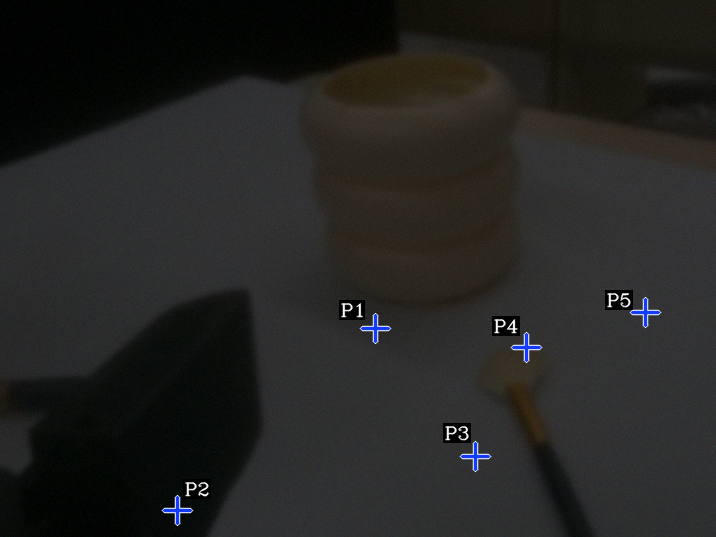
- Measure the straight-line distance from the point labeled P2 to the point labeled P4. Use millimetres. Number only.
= 239
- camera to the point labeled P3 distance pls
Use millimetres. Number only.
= 249
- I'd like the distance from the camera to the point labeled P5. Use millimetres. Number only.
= 304
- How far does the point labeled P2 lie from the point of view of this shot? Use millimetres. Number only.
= 76
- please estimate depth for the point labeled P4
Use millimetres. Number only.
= 295
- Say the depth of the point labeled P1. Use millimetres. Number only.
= 324
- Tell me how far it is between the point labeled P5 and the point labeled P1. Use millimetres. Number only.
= 127
